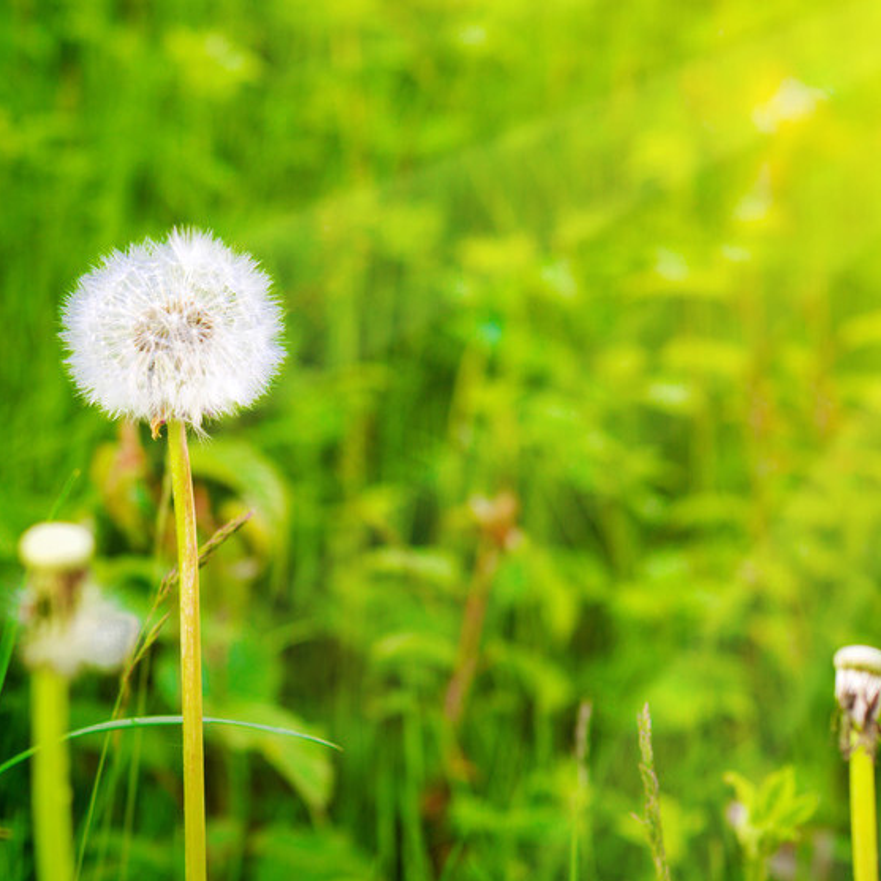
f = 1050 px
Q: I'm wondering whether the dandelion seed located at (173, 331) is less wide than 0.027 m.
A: No.
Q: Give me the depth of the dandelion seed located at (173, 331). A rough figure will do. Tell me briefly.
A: 0.22 m, roughly.
